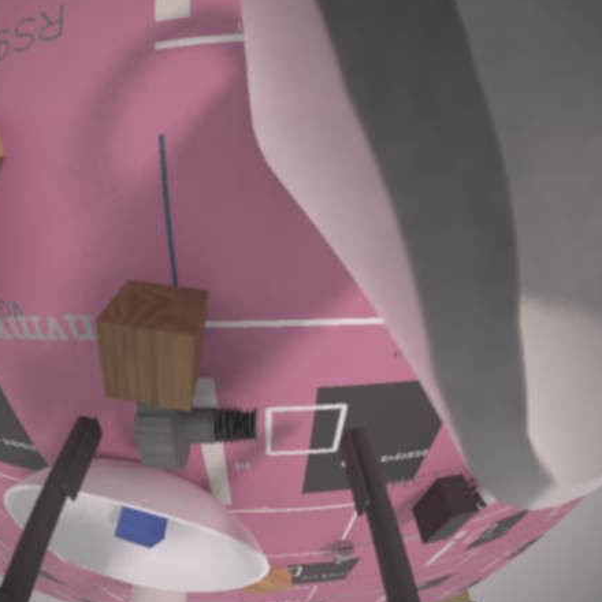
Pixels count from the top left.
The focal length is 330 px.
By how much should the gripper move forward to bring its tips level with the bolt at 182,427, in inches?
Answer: Around 0.2 inches
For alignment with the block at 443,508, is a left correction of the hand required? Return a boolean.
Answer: False
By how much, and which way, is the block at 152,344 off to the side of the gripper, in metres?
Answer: Left: 0.017 metres
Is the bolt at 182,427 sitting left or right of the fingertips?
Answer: Left
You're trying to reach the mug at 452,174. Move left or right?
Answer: Right
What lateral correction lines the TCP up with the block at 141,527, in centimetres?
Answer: Left: 5.7 centimetres
